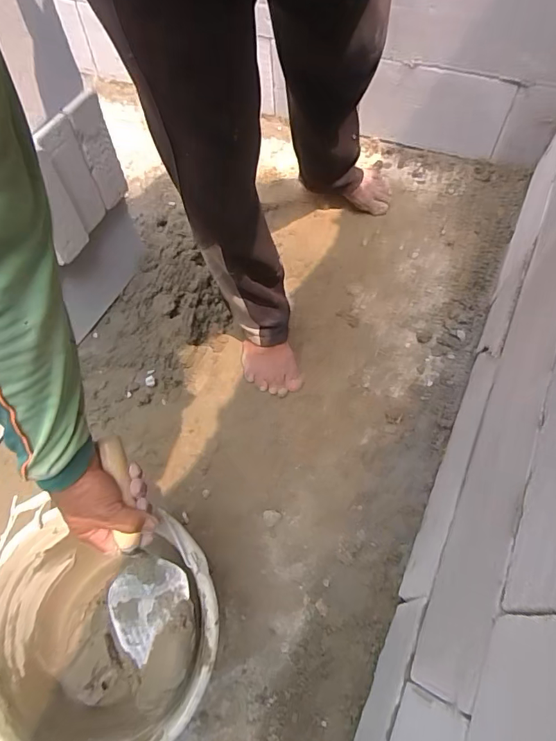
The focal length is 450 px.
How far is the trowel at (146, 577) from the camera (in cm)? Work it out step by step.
Edges: (111, 437), (142, 670)
True size ≈ 27.1 cm
Apparent size = √((142 - 111)² + (670 - 437)²) = 235 px
Depth = focal length × true size / apparent size = 450 × 27.1 / 235 = 51.9 cm
